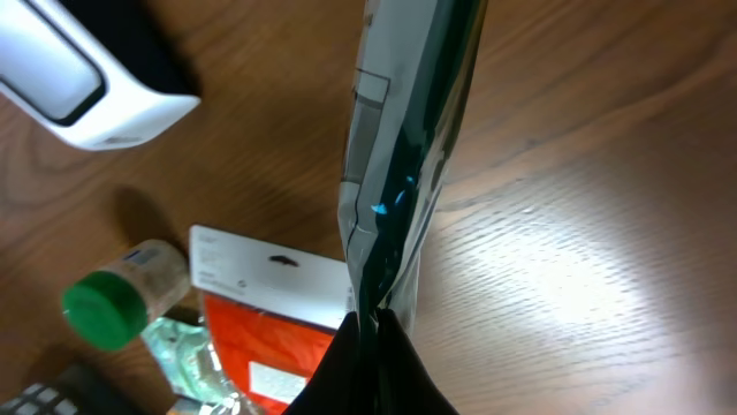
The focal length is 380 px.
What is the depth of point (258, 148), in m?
0.296
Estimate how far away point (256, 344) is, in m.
0.362
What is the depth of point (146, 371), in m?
0.472
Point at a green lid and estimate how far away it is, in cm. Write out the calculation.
Position in the image: (104, 304)
Edges: (82, 281), (129, 339)
Apparent size = sqrt((129 - 82)^2 + (339 - 281)^2) = 75 px
Real size: about 6.0 cm
Distance from the camera = focal length * real size / apparent size = 380 * 6.0 / 75 = 30.4 cm
